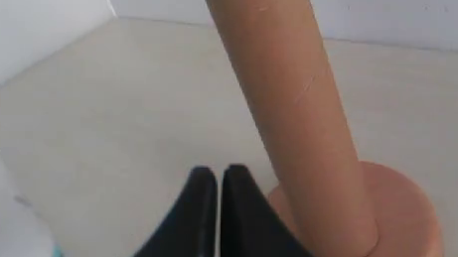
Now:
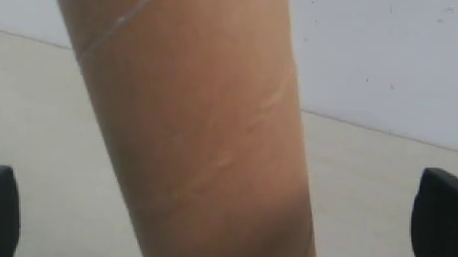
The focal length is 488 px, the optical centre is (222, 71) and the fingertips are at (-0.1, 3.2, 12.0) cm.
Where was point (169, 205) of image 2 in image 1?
[242, 33]
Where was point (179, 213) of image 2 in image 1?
[247, 38]
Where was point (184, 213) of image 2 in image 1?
[249, 38]
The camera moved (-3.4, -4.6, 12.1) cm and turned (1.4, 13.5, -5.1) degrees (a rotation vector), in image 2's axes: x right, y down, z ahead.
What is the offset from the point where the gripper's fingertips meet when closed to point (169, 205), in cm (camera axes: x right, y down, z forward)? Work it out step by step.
In image 1: (242, 33)
Lens distortion: small
Without the rotation = (242, 33) rotated by (-1.4, -13.5, 5.1) degrees = (129, 41)
Disparity in y = 41 - 205 = -164 px
Pixels from centre = 41 - 71 = -30 px
Depth = (focal length * move down - pixels from centre * move ahead) / disparity = (488 * (-4.6) - (-30) * 12.1) / (-164) = (-2244.8 - (-363)) / (-164) = -1881.8 / (-164) = 11.5 cm
Right of the camera = (x - centre x) * depth / focal length = (169 - 222) * 11.5 / 488 = -1.2 cm
Down from the camera = (y - centre y) * depth / focal length = (205 - 71) * 11.5 / 488 = 3.2 cm
From the fingertips = (right, down, depth) - fingertips = (-1.2, 3.2, 11.5) - (-0.1, 3.2, 12.0) = (-1.1, 0.0, -0.5) cm
Between the fingers? yes
